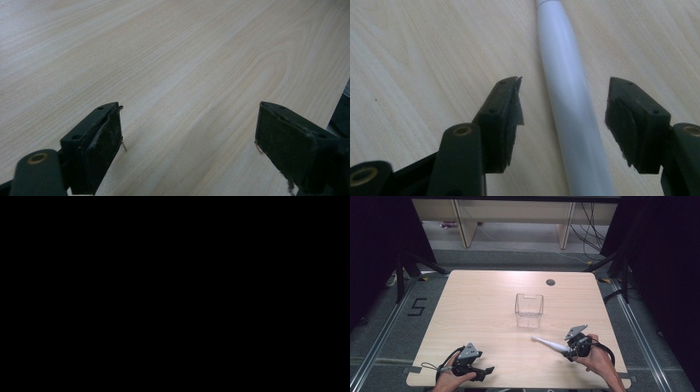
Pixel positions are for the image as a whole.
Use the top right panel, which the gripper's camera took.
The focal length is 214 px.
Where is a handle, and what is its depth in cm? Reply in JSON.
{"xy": [571, 103], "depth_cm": 10.9}
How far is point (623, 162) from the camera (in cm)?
14.3
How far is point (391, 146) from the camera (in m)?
0.14
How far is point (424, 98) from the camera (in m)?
0.14
